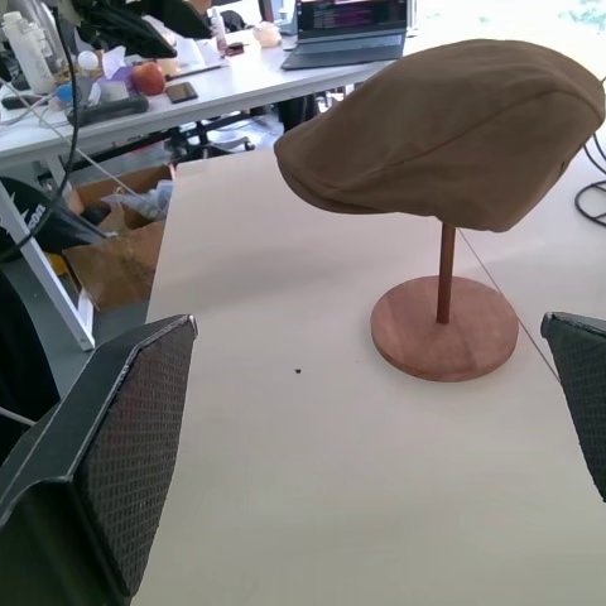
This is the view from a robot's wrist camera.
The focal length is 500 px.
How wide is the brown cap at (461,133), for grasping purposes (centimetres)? ~12 centimetres
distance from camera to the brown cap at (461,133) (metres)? ~0.32 metres
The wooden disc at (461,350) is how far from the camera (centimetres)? ~46 centimetres
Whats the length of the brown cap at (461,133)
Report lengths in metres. ~0.18 metres
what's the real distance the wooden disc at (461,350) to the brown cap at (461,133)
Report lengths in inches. ~8 inches
